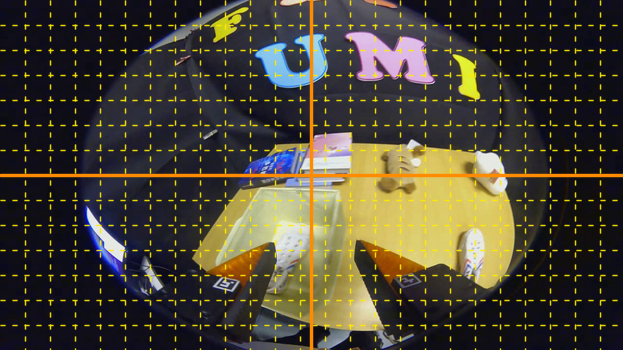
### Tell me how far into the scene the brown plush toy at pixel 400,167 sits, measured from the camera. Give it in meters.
0.453 m

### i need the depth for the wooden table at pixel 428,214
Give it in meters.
0.368 m

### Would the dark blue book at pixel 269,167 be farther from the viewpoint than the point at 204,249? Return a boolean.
True

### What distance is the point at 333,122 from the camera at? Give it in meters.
0.738 m

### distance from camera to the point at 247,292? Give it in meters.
0.062 m

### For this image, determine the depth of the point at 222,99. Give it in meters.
0.729 m

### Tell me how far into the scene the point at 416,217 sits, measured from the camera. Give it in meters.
0.374 m

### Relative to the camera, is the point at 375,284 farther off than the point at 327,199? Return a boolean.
False

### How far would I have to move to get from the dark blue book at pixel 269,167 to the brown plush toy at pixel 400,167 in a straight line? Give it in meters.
0.485 m

